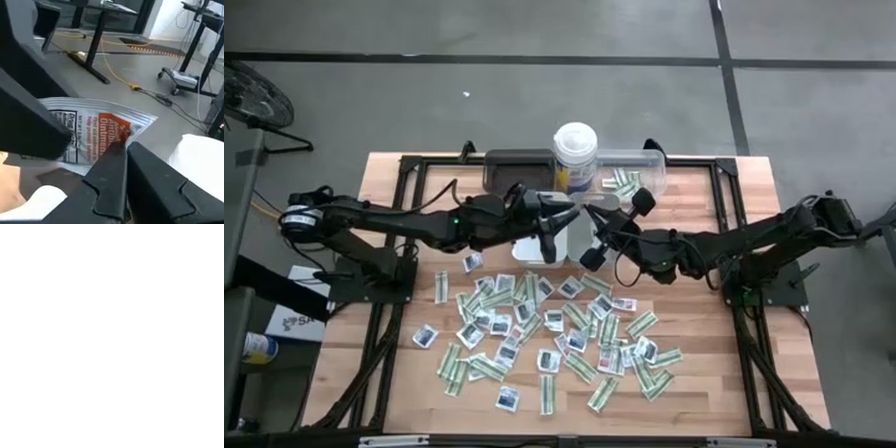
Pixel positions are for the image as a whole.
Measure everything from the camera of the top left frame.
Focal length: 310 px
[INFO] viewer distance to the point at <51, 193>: 39.5cm
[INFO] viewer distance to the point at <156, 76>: 411.7cm
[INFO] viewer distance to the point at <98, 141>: 11.3cm
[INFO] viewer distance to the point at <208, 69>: 367.4cm
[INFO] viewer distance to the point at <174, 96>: 373.6cm
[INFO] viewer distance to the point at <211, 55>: 363.8cm
